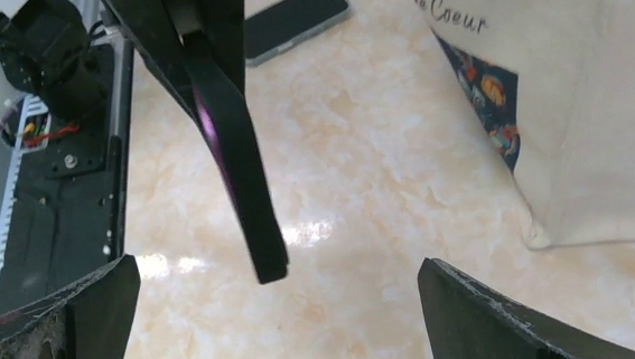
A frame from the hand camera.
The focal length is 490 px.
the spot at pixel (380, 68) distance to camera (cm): 55
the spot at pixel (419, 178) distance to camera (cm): 48
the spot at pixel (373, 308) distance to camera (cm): 41
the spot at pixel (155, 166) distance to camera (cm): 52
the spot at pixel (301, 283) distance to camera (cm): 43
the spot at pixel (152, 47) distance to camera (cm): 22
